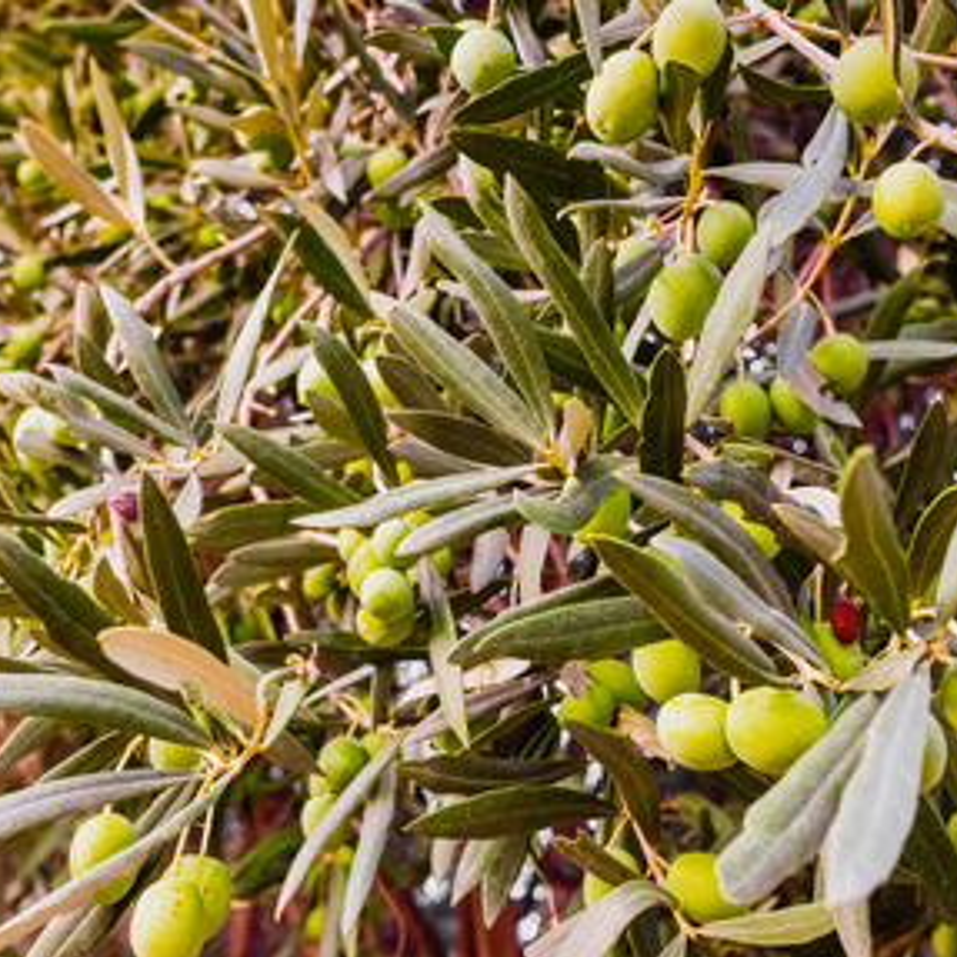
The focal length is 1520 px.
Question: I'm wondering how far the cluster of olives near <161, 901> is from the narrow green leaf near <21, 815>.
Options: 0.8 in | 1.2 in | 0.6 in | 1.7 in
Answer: 1.2 in

